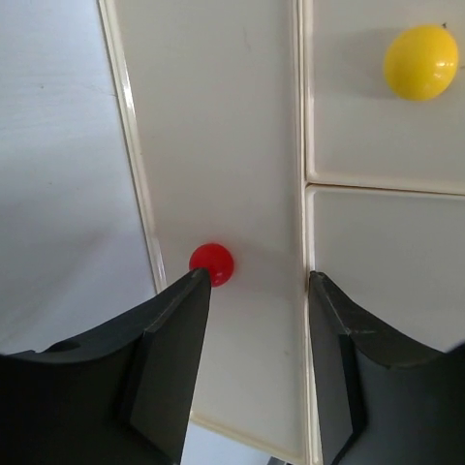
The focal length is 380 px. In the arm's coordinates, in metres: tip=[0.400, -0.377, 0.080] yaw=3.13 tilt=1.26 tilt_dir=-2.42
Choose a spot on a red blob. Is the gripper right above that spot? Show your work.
Red blob: pixel (213, 257)
Spot straight below the gripper: (133, 261)
Gap right in the image ≈ 0.006 m
Gap up in the image ≈ 0.005 m
Image right, in the arm's axes = (cos(yaw), sin(yaw)) = (cos(3.13), sin(3.13)) = (-1.000, 0.012)
Image up, in the arm's axes = (-sin(yaw), cos(yaw)) = (-0.012, -1.000)
Move = gap right × image right + gap up × image up = 0.006 × (-1.000, 0.012) + 0.005 × (-0.012, -1.000) = (-0.006, -0.005) m
Target = tip + move = (0.400, -0.377) + (-0.006, -0.005) = (0.394, -0.382) m
Distance to move = √((-0.006)² + (-0.005)²) = 0.008 m
Lined up (within 0.02 m)? 0.008 < 0.02, so yes
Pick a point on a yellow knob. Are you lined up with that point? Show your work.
Yellow knob: pixel (421, 55)
Spot straight below the gripper: (133, 261)
Gap right in the image ≈ -0.013 m (measured in the arm's xy plane; from this camera angle, the point appears right of the landing spot)
Gap up in the image ≈ 0.073 m
Image right, in the arm's axes = (cos(yaw), sin(yaw)) = (cos(3.13), sin(3.13)) = (-1.000, 0.012)
Image up, in the arm's axes = (-sin(yaw), cos(yaw)) = (-0.012, -1.000)
Move = gap right × image right + gap up × image up = -0.013 × (-1.000, 0.012) + 0.073 × (-0.012, -1.000) = (0.012, -0.073) m
Target = tip + move = (0.400, -0.377) + (0.012, -0.073) = (0.412, -0.450) m
Distance to move = √(0.012² + (-0.073)²) = 0.074 m
Lined up (within 0.02 m)? 0.074 ≥ 0.02, so no
